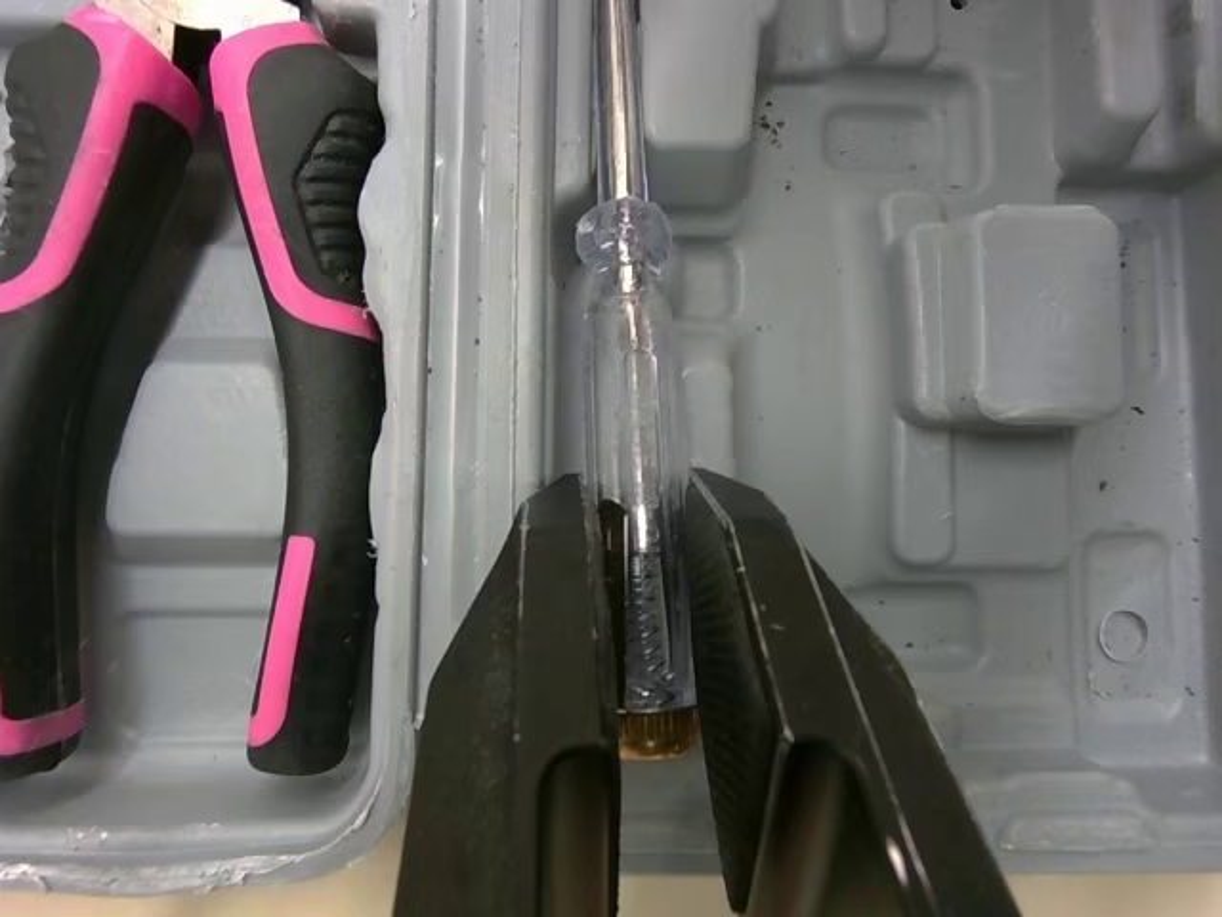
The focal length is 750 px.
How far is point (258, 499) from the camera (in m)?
0.11
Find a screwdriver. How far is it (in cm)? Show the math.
Pixel: (625, 346)
Opposite edges: (583, 380), (682, 377)
Size in the image = sqrt((682 - 583)^2 + (380 - 377)^2) = 99 px
Actual size ≈ 1.4 cm
Depth = focal length * actual size / size in the image = 750 * 1.4 / 99 = 10.6 cm
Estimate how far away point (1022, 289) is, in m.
0.10
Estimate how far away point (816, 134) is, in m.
0.11
